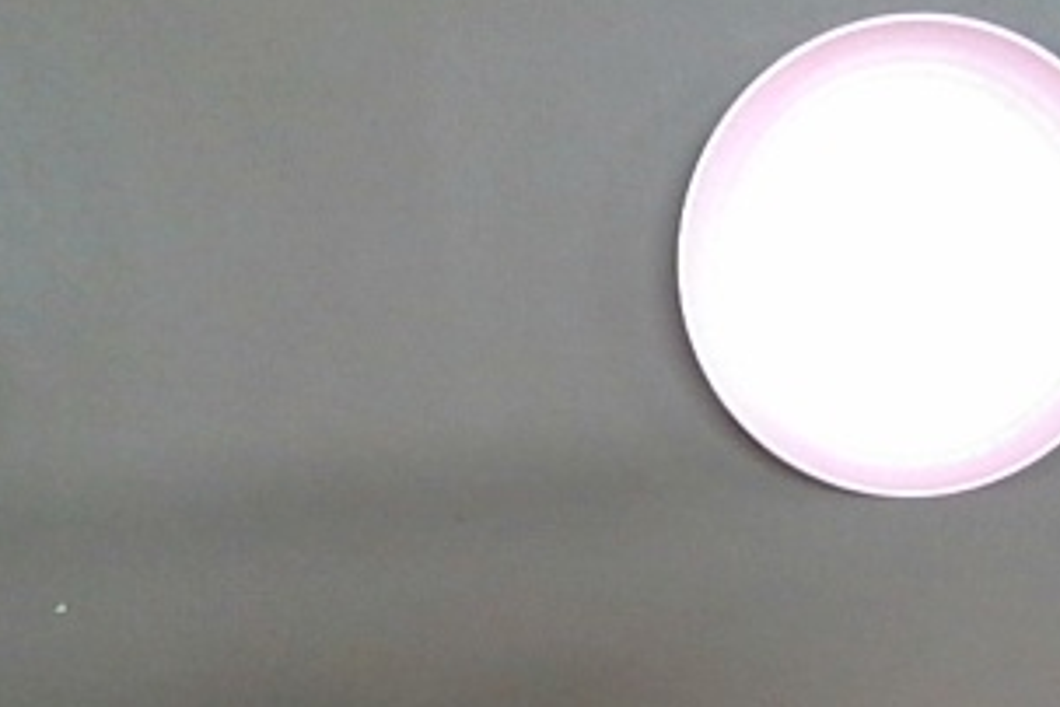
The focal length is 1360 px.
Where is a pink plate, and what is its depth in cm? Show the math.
Position in the image: (911, 260)
Endpoints: (916, 15), (916, 495)
Apparent size = 495 − 15 = 480 px
Actual size ≈ 19.6 cm
Depth = focal length × actual size / apparent size = 1360 × 19.6 / 480 = 55.5 cm
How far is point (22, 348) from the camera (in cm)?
59.4
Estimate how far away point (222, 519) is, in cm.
60.9
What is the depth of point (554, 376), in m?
0.59
